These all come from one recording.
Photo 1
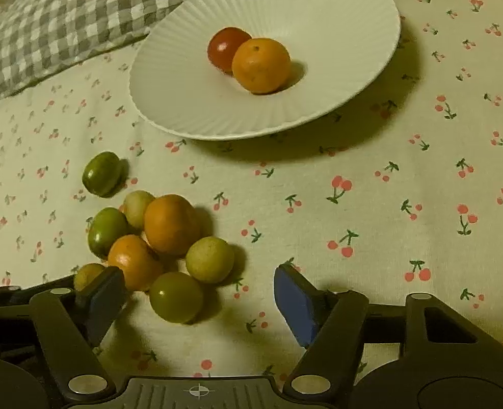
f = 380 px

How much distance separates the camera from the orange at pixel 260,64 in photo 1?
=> approx. 25.0 cm
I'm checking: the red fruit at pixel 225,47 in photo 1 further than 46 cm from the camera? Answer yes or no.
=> no
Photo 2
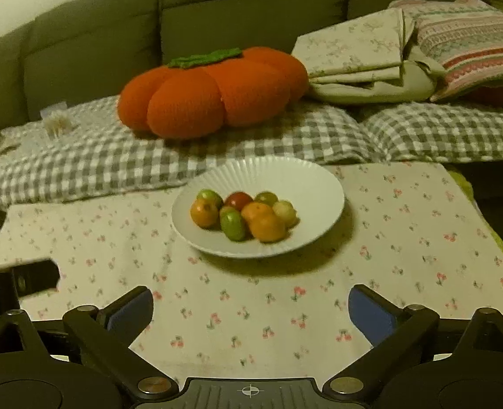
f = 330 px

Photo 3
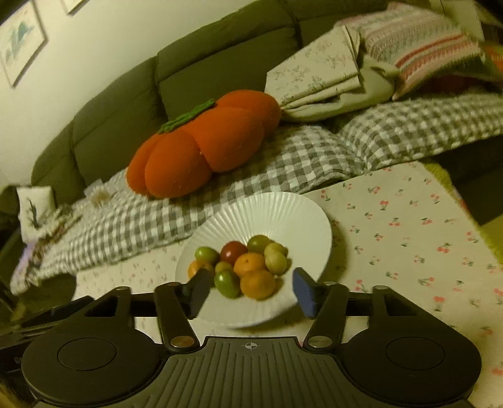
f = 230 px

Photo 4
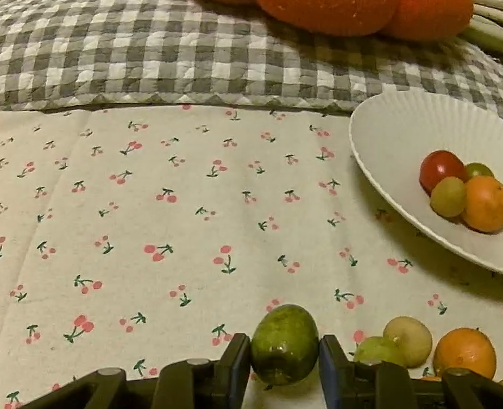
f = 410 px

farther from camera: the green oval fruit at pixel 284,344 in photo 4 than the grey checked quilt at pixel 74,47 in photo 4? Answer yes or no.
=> no
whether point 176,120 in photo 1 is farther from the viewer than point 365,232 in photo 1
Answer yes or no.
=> yes
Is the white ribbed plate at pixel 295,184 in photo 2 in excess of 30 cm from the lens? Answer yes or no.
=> yes
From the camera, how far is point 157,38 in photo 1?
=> approx. 30.9 cm
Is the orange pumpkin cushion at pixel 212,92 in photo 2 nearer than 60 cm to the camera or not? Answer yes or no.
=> yes
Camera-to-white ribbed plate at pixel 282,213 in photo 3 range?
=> approx. 33.2 cm
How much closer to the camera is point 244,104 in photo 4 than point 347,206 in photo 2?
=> 8.3 cm
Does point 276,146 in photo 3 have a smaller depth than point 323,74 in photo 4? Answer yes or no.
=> no
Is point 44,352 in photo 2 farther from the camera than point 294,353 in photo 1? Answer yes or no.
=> no
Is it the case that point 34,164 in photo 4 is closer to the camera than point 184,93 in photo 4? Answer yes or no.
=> yes
